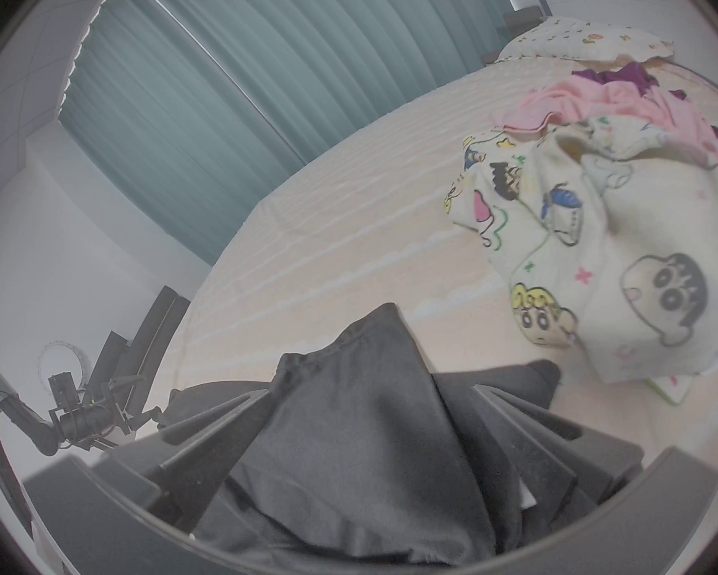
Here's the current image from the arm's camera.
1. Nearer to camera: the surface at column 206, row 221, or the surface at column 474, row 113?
the surface at column 474, row 113
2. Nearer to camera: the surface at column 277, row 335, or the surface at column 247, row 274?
the surface at column 277, row 335
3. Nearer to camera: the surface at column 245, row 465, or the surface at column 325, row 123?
the surface at column 245, row 465
